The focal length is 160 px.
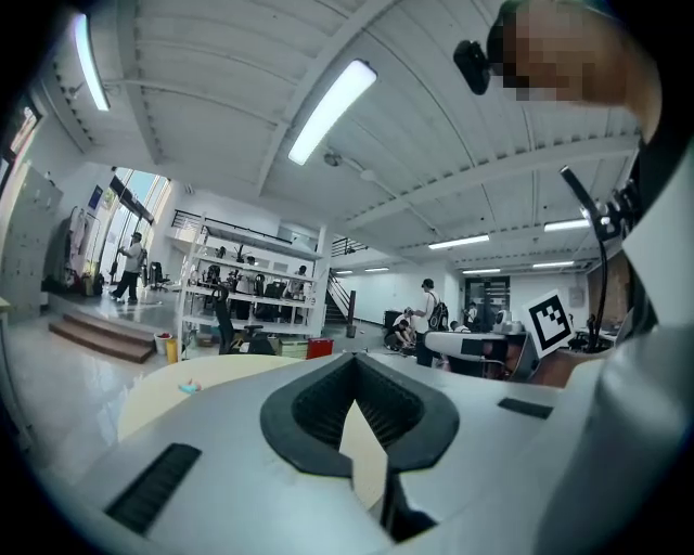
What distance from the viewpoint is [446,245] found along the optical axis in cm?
294.4

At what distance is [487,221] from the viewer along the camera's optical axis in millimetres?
2469

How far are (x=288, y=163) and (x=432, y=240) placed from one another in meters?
3.476

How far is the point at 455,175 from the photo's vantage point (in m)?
1.684

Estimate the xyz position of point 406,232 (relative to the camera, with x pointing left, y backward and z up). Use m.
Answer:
(-1.296, -3.635, 1.006)

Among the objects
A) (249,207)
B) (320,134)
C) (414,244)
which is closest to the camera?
(320,134)

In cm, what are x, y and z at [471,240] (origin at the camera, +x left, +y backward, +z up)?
(-217.6, -252.5, 64.1)

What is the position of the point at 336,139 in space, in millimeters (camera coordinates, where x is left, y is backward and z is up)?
(156, -1525, 1542)

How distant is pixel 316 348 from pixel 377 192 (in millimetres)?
2588

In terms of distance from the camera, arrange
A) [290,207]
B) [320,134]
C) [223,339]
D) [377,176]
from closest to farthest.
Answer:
[320,134], [223,339], [377,176], [290,207]

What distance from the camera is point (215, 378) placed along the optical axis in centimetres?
52.2

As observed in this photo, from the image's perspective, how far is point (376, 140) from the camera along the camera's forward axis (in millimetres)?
1473

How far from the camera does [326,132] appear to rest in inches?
44.19

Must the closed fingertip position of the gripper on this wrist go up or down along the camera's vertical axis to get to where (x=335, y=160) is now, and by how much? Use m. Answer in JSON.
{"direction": "up", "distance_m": 1.204}

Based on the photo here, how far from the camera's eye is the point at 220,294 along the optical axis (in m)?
1.425

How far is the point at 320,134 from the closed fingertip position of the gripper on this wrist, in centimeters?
166.9

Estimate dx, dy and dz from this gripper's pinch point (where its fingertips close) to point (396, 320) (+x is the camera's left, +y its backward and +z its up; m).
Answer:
(-1.361, -4.581, -1.291)

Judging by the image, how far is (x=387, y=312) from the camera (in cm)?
540.2

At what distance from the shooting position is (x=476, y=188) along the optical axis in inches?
70.94

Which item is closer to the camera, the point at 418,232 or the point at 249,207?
the point at 418,232

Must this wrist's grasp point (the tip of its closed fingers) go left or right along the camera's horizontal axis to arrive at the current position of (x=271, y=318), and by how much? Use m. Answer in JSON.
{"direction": "left", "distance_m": 1.519}

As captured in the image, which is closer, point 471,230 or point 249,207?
point 471,230

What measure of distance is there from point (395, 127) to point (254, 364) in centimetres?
228.6

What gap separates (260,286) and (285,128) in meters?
2.527

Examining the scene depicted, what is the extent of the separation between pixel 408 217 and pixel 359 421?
322.1 cm

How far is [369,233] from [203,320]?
12.186 feet

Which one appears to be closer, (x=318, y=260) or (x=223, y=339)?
(x=223, y=339)
